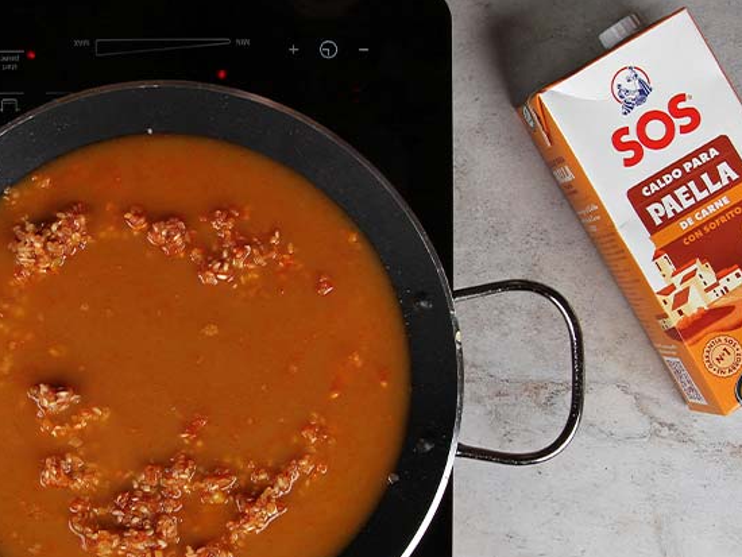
the carton of broth at pixel (692, 213) distance from lens - 66.4 cm
the pan handle at pixel (572, 374) width estimate - 8.8 cm
the pan handle at pixel (572, 374) distance to camera - 65.9 cm
